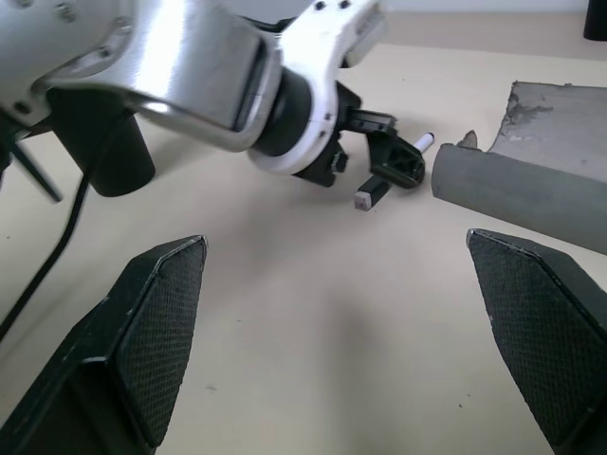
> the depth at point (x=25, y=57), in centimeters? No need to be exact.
Approx. 14 centimeters
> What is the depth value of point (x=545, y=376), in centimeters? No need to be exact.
Approx. 7 centimeters
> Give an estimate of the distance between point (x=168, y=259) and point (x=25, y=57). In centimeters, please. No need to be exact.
Approx. 12 centimeters
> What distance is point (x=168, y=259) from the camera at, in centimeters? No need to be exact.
Approx. 8 centimeters
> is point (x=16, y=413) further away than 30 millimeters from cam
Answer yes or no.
Yes
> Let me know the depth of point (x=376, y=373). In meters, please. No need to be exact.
Approx. 0.16 meters
